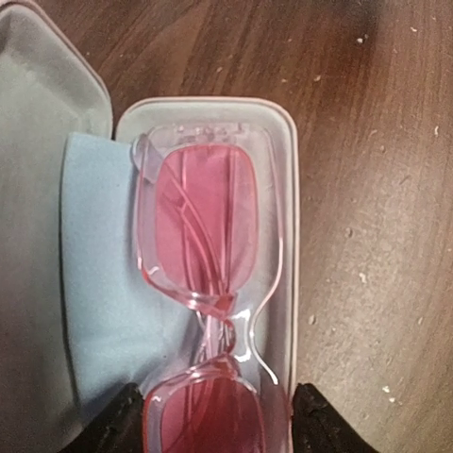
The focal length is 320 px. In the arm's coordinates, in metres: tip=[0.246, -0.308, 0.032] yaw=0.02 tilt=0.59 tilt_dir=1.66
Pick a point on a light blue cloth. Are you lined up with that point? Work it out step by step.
Light blue cloth: pixel (99, 283)
Where the gripper would land: (220, 390)
Gap right in the image ≈ -0.039 m
Gap up in the image ≈ 0.038 m
Image right, in the arm's axes = (cos(yaw), sin(yaw)) = (cos(0.02), sin(0.02)) = (1.000, 0.020)
Image up, in the arm's axes = (-sin(yaw), cos(yaw)) = (-0.020, 1.000)
Move = gap right × image right + gap up × image up = -0.039 × (1.000, 0.020) + 0.038 × (-0.020, 1.000) = (-0.040, 0.037) m
Target = tip + move = (0.246, -0.308) + (-0.040, 0.037) = (0.206, -0.271) m
Distance to move = √((-0.040)² + 0.037²) = 0.054 m
Lined up (within 0.02 m)? 0.054 ≥ 0.02, so no
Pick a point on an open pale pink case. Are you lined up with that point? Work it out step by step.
Open pale pink case: pixel (288, 189)
Where the gripper would land: (220, 390)
Gap right in the image ≈ 0.025 m
Gap up in the image ≈ 0.075 m
Image right, in the arm's axes = (cos(yaw), sin(yaw)) = (cos(0.02), sin(0.02)) = (1.000, 0.020)
Image up, in the arm's axes = (-sin(yaw), cos(yaw)) = (-0.020, 1.000)
Move = gap right × image right + gap up × image up = 0.025 × (1.000, 0.020) + 0.075 × (-0.020, 1.000) = (0.024, 0.075) m
Target = tip + move = (0.246, -0.308) + (0.024, 0.075) = (0.270, -0.233) m
Distance to move = √(0.024² + 0.075²) = 0.079 m
Lined up (within 0.02 m)? 0.079 ≥ 0.02, so no
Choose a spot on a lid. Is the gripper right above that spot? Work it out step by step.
Lid: pixel (0, 189)
Where the gripper would land: (220, 390)
Gap right in the image ≈ -0.054 m
Gap up in the image ≈ 0.059 m
Image right, in the arm's axes = (cos(yaw), sin(yaw)) = (cos(0.02), sin(0.02)) = (1.000, 0.020)
Image up, in the arm's axes = (-sin(yaw), cos(yaw)) = (-0.020, 1.000)
Move = gap right × image right + gap up × image up = -0.054 × (1.000, 0.020) + 0.059 × (-0.020, 1.000) = (-0.055, 0.058) m
Target = tip + move = (0.246, -0.308) + (-0.055, 0.058) = (0.191, -0.250) m
Distance to move = √((-0.055)² + 0.058²) = 0.080 m
Lined up (within 0.02 m)? 0.080 ≥ 0.02, so no
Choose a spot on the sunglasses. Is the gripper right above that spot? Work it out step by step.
Sunglasses: pixel (202, 226)
Where the gripper would land: (220, 390)
Gap right in the image ≈ -0.007 m
Gap up in the image ≈ 0.059 m
Image right, in the arm's axes = (cos(yaw), sin(yaw)) = (cos(0.02), sin(0.02)) = (1.000, 0.020)
Image up, in the arm's axes = (-sin(yaw), cos(yaw)) = (-0.020, 1.000)
Move = gap right × image right + gap up × image up = -0.007 × (1.000, 0.020) + 0.059 × (-0.020, 1.000) = (-0.008, 0.059) m
Target = tip + move = (0.246, -0.308) + (-0.008, 0.059) = (0.238, -0.249) m
Distance to move = √((-0.008)² + 0.059²) = 0.060 m
Lined up (within 0.02 m)? 0.060 ≥ 0.02, so no
